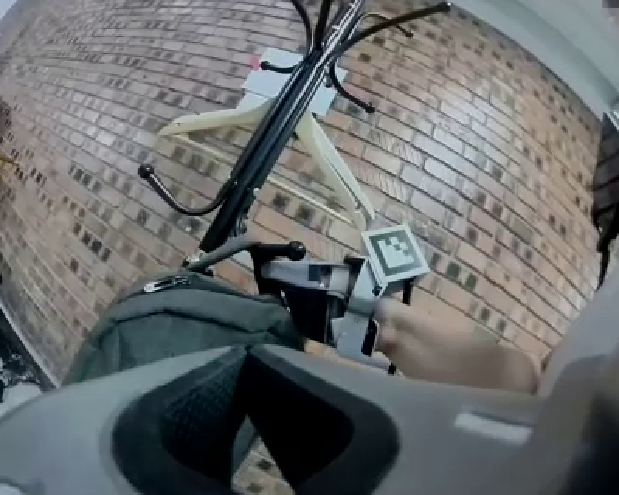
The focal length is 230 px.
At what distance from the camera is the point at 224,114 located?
0.354 meters

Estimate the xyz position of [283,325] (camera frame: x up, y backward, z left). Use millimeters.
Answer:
(-93, -272, 29)

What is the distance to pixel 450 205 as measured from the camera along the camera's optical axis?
675 millimetres

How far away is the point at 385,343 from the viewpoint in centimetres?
27.2

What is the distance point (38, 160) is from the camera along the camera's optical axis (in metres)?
0.580

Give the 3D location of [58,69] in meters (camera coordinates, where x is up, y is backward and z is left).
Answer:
(1.044, -0.616, 1.343)

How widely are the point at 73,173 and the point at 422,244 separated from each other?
1261 millimetres

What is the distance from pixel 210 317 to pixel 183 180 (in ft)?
1.912

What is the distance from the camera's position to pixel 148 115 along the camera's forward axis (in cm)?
63.5

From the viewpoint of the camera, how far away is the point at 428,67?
715mm

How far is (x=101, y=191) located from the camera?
603 millimetres

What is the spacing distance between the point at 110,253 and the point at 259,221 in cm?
52.1

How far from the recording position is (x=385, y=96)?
68.9 centimetres

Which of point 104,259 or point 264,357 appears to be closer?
point 264,357

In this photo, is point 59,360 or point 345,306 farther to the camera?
point 59,360

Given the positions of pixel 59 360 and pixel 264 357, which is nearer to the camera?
pixel 264 357

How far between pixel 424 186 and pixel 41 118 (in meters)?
1.738

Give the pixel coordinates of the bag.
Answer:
(169, 318)
